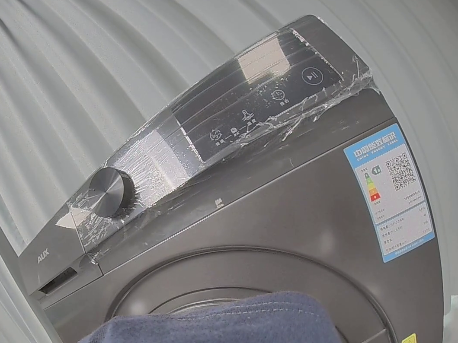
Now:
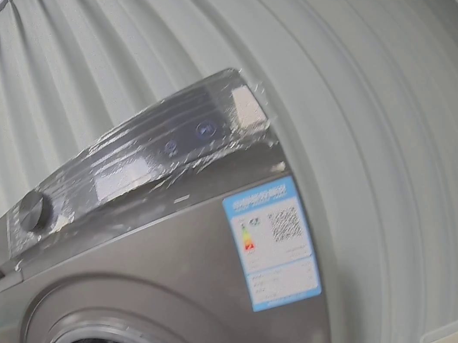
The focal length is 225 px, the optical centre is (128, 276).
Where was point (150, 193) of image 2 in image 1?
[264, 149]
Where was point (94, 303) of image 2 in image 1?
[200, 284]
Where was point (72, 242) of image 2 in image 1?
[165, 221]
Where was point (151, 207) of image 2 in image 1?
[264, 166]
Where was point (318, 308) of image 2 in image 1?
[433, 252]
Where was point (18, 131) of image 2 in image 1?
[33, 130]
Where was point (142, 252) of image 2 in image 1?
[262, 217]
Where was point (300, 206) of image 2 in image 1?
[409, 152]
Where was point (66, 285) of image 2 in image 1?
[161, 271]
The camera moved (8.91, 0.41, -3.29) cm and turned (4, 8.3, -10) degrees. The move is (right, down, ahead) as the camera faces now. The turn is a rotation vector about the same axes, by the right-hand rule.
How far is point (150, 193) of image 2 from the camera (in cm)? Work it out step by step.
Match in image 1: (264, 149)
Lens distortion: too large to triangulate
Estimated depth ≈ 22.2 cm
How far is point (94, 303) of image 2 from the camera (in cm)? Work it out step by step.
Match in image 1: (200, 284)
Lens distortion: small
Without the rotation = (200, 284) rotated by (-4, -8.3, 10) degrees = (162, 308)
Shift in x = 162 - 94 = 68 px
Pixels from centre = 162 - 128 = 34 px
Depth = (focal length · move right - pixels from centre · move ahead) / shift = (225 · 8.91 - 34 · (-3.29)) / 68 = (2004.75 - (-111.86)) / 68 = 2116.61 / 68 = 31.1 cm
